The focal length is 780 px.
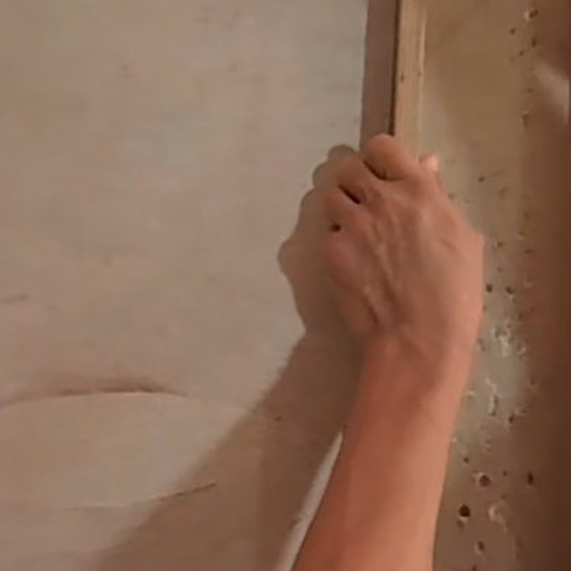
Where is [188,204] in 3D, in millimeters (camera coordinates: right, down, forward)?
(-62, -53, 499)

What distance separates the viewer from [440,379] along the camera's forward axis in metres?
0.396

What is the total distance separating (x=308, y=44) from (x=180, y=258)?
0.546ft

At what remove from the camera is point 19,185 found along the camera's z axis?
1.626ft

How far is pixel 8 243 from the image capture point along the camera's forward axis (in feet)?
1.624

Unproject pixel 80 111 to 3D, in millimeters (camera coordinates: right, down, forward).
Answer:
(-132, -113, 497)

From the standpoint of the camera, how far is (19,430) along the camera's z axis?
1.624 ft

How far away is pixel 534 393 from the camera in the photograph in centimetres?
48.2

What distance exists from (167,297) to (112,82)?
0.144m

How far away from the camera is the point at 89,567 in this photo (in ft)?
1.614

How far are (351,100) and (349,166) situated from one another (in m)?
0.060

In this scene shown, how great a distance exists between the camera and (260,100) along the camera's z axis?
50.7 centimetres

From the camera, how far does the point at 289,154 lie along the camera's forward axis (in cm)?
50.5

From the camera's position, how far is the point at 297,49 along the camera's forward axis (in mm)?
511

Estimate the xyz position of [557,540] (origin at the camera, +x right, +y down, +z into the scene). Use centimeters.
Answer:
(16.1, 14.9, 47.1)

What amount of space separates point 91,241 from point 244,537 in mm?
205
